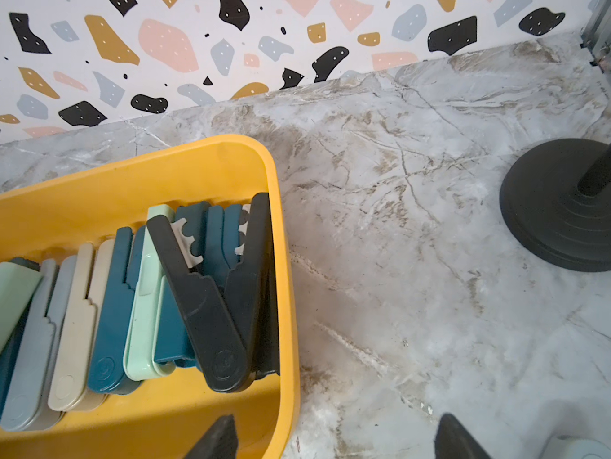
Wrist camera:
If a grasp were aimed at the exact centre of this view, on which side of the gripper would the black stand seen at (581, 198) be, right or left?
right
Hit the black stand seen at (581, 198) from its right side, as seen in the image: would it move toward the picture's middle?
yes
